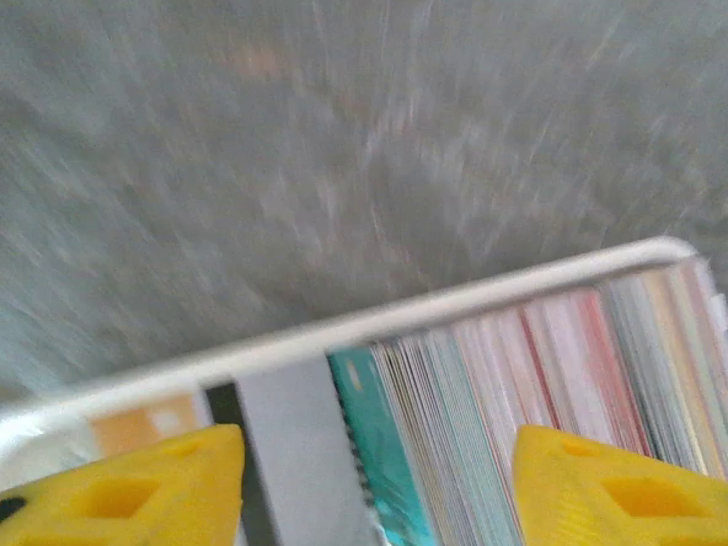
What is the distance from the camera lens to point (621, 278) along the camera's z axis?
0.551ft

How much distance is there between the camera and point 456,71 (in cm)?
22.0

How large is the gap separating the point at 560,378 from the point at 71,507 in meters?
0.14

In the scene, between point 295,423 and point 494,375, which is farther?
point 295,423

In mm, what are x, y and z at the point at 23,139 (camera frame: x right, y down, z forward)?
(-136, -53, 194)

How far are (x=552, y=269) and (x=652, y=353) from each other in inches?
1.75

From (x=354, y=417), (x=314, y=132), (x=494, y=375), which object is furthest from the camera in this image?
(x=314, y=132)

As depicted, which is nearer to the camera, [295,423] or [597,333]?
[597,333]

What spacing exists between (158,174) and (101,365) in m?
0.08

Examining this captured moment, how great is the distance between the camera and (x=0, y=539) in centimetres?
5.8

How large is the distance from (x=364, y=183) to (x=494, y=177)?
6.1 centimetres

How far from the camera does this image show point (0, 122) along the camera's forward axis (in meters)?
0.19

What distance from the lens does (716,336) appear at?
169 mm

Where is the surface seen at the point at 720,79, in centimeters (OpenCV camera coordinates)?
(18.4, -10.0, 23.9)

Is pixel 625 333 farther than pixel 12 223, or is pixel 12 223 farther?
pixel 12 223

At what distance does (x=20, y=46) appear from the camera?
0.640 feet

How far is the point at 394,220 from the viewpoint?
21.3 centimetres

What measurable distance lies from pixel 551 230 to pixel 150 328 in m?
0.18

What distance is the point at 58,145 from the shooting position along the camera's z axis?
195mm

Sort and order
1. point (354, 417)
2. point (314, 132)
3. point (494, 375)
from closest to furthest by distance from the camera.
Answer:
point (494, 375), point (354, 417), point (314, 132)

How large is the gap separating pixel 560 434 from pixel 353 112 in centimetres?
16.7

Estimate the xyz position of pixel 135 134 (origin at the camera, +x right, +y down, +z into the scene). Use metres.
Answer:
(-0.094, -0.057, 0.200)

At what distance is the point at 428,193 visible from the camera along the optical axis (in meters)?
0.21
